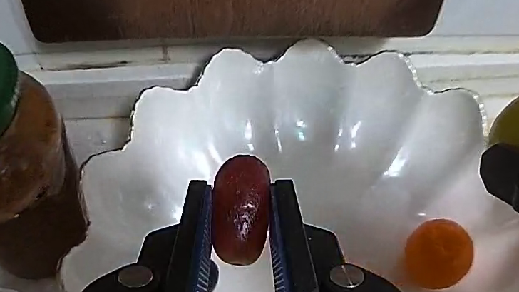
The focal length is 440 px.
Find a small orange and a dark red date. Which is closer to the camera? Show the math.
Small orange: at (440, 248), depth ≈ 22.7 cm
Dark red date: at (242, 200), depth ≈ 11.3 cm
Comparison: 11.3 < 22.7
Closer: dark red date
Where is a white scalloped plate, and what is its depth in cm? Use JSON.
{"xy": [381, 155], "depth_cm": 30.8}
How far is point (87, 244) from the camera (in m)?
0.213
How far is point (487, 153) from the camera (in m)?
0.133
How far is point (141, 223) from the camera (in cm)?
25.2
